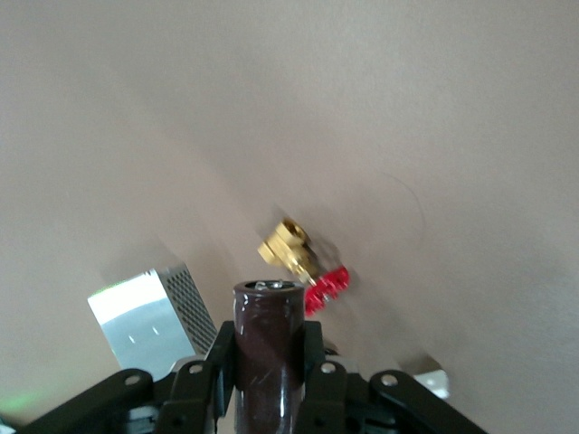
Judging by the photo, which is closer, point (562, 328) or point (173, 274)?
point (562, 328)

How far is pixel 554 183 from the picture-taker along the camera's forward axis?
232mm

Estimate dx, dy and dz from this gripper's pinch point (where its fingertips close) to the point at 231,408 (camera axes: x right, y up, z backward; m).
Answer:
(-0.053, -0.131, -0.195)

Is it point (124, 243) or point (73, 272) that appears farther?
point (73, 272)

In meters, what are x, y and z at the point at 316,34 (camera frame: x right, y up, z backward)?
(0.018, 0.139, -0.260)

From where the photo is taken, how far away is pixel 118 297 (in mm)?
328

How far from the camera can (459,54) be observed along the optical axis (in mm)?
235

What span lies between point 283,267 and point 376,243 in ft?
0.274

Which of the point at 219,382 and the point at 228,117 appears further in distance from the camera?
the point at 228,117

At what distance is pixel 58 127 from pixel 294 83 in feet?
0.840

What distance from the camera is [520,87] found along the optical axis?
22.7 centimetres

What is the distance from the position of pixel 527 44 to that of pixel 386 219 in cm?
14.4

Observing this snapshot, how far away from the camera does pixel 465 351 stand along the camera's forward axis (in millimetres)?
273

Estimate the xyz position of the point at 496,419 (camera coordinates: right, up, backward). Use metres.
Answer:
(0.162, -0.159, -0.277)

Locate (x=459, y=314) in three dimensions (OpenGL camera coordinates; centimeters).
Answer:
(12.9, -7.2, -26.9)

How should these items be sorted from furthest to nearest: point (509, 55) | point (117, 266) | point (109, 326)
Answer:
point (117, 266)
point (109, 326)
point (509, 55)

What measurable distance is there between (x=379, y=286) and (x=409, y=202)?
72 millimetres

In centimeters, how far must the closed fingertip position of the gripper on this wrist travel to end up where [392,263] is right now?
14.7

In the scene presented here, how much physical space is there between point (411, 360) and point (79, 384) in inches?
15.71

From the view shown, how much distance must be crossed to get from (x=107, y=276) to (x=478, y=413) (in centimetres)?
37.7

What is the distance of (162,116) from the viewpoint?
1.037 ft

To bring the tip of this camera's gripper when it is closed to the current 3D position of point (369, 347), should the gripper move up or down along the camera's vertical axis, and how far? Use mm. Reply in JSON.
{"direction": "down", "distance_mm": 46}

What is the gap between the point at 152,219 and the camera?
343mm

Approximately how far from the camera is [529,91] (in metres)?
0.226

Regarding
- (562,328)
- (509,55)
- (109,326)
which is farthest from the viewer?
(109,326)

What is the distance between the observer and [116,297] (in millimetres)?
330

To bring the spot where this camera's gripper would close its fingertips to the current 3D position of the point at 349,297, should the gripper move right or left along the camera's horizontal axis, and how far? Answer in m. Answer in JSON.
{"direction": "right", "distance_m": 0.058}
